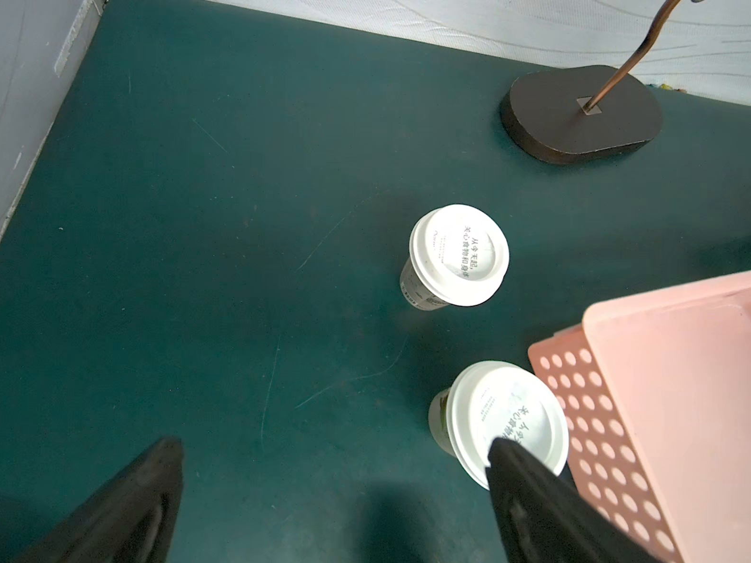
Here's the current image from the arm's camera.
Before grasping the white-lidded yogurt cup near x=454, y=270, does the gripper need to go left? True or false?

false

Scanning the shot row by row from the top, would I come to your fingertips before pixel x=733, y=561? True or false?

true

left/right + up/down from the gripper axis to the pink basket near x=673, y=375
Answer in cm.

right by 31.3 centimeters / down by 12.3 centimeters

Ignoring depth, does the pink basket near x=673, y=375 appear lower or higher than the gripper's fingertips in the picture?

higher

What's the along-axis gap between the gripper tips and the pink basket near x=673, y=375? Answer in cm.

16.3 centimeters

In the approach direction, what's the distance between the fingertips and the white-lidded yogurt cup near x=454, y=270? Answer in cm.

15.0 centimeters

